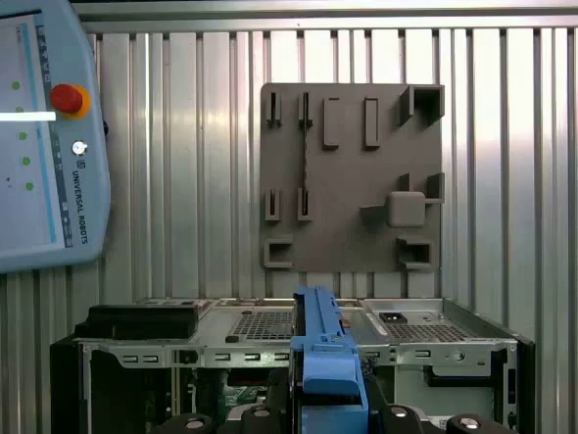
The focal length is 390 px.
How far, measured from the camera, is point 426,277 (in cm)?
44.7

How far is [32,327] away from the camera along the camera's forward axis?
18.39 inches

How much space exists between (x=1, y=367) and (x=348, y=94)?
52.7cm

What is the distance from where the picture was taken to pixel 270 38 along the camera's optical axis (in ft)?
1.486

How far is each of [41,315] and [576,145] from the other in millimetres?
668

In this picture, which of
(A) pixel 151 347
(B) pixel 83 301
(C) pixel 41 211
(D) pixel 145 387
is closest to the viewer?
(A) pixel 151 347

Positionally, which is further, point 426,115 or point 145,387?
point 426,115

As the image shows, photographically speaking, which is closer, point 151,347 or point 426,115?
point 151,347

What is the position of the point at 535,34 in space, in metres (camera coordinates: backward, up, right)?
(-0.450, 0.215, 0.291)

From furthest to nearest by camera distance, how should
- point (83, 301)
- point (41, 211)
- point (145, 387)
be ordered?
point (83, 301) → point (41, 211) → point (145, 387)

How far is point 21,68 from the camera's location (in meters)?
0.431

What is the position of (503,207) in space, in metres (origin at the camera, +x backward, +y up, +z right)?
(-0.448, 0.011, 0.252)

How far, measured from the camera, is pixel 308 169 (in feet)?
1.446

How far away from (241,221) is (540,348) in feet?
1.262

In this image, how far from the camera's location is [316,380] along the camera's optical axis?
4.55 inches

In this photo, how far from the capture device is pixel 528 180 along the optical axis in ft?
1.465

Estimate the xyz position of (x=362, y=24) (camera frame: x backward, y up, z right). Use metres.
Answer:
(-0.444, 0.221, 0.085)

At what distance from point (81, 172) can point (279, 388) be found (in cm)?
38.4

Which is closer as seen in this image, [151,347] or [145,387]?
[151,347]

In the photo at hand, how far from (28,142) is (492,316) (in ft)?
1.846

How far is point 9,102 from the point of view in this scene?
1.415 feet

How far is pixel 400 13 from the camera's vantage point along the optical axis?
447mm

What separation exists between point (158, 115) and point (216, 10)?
141 millimetres
